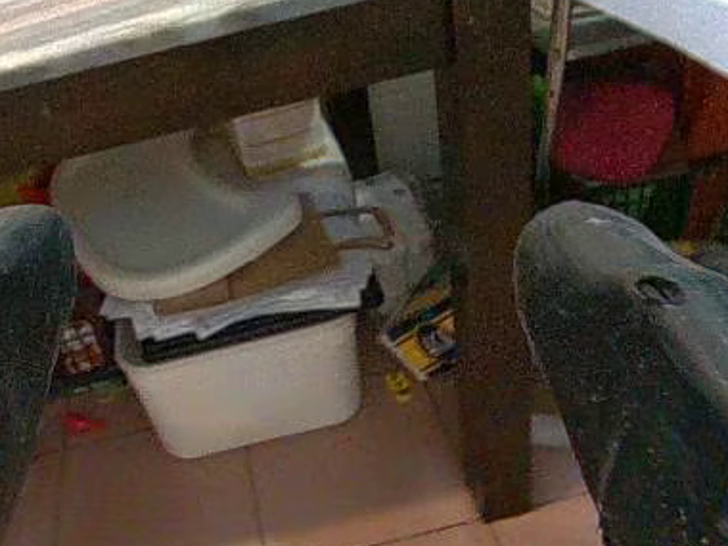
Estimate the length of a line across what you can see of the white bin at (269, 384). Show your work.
Physical size ≈ 29.9 cm
Edges: (136, 390), (358, 381)
Size in the image = √((358 − 136)² + (390 − 381)²) = 222 px
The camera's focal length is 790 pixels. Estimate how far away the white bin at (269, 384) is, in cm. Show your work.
Distance = focal length × physical size / size in the image = 790 × 29.9 / 222 = 106.4 cm
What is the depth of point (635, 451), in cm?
7.4
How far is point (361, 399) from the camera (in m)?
1.126
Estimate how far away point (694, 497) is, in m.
0.065
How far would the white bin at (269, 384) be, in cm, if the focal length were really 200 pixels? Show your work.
Distance = focal length × physical size / size in the image = 200 × 29.9 / 222 = 26.9 cm
